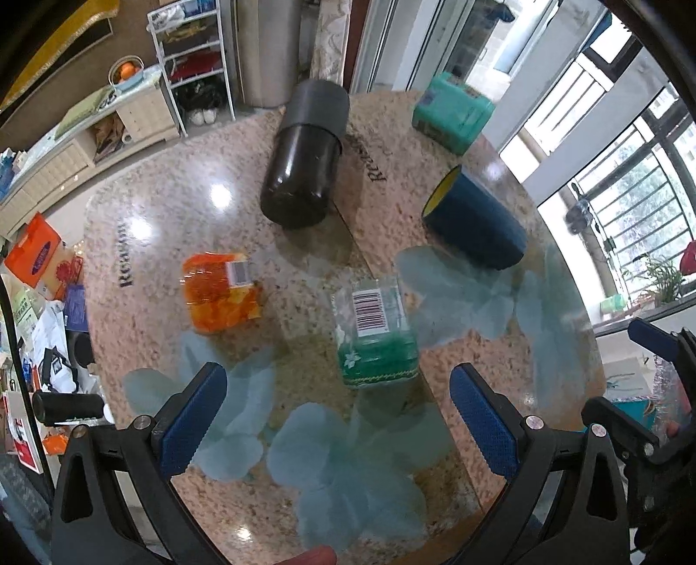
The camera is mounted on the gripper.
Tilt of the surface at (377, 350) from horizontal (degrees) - 13 degrees
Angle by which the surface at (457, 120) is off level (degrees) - 63 degrees
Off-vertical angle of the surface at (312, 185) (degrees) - 56 degrees
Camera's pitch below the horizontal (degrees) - 70 degrees
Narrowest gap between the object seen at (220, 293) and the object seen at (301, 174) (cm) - 4.9 cm
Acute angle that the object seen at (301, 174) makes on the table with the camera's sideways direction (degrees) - 83 degrees
